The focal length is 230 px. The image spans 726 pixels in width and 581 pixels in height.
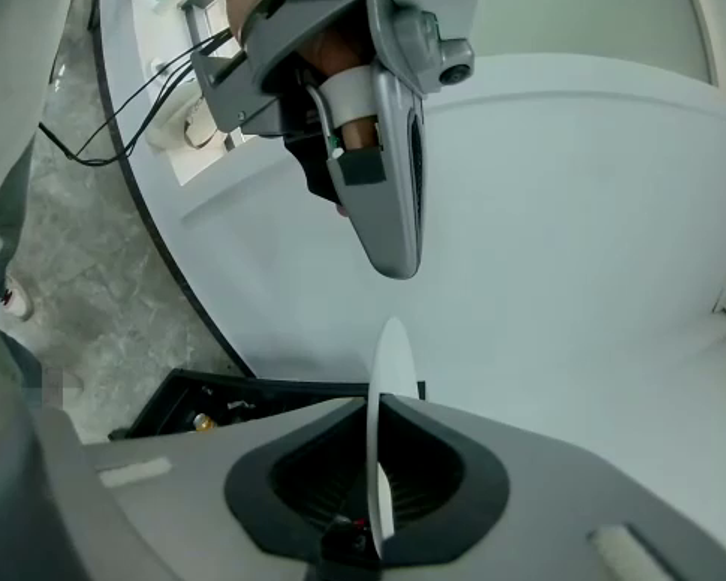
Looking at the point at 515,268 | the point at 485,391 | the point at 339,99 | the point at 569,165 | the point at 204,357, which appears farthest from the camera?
the point at 204,357

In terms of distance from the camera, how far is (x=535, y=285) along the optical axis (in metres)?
0.558

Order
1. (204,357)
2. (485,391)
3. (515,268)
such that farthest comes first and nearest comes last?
(204,357), (485,391), (515,268)

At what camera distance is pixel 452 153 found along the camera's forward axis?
1.484 feet

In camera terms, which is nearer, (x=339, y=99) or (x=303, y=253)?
(x=339, y=99)

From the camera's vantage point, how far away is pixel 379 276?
26.18 inches

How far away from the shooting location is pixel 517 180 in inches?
17.36

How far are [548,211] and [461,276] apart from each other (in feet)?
0.951

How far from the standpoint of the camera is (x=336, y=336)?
0.845 metres

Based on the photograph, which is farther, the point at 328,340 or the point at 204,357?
the point at 204,357

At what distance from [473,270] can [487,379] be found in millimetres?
504

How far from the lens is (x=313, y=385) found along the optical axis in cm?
56.0

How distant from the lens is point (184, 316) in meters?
0.946

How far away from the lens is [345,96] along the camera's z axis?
0.066 meters

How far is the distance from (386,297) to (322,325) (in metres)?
0.284

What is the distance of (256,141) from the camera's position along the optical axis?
0.526m

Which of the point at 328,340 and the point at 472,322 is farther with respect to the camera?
the point at 328,340

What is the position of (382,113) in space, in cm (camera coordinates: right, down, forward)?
(0.6, -5.9, 6.3)

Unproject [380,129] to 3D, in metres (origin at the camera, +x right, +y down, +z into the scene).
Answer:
(0.005, -0.054, 0.066)

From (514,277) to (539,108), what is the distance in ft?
1.444

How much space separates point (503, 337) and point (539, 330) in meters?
0.127

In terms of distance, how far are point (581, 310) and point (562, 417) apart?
1.275 ft

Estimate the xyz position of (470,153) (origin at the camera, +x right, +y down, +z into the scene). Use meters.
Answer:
(0.244, -0.317, 0.441)
